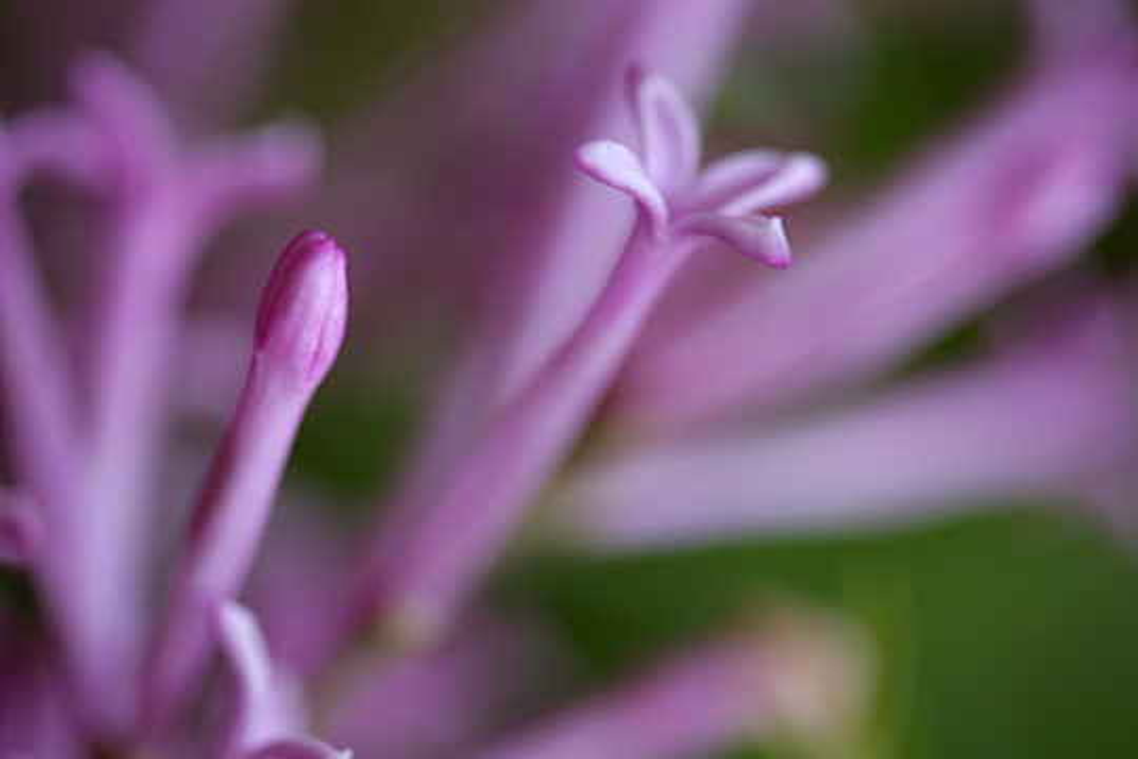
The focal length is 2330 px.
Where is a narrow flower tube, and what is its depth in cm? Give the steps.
Pixel: (584, 361)
Edge pixels: (395, 627), (728, 159)
Size in the image = √((728 − 395)² + (627 − 159)²) = 574 px
Real size ≈ 1.4 cm
Depth = focal length × real size ÷ size in the image = 2330 × 1.4 ÷ 574 = 5.7 cm
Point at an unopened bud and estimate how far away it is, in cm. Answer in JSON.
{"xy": [304, 310], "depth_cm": 4.9}
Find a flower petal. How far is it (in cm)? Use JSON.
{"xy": [664, 129], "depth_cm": 5.1}
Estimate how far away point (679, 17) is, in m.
0.066
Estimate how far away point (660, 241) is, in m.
0.050
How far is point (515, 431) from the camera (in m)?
0.057
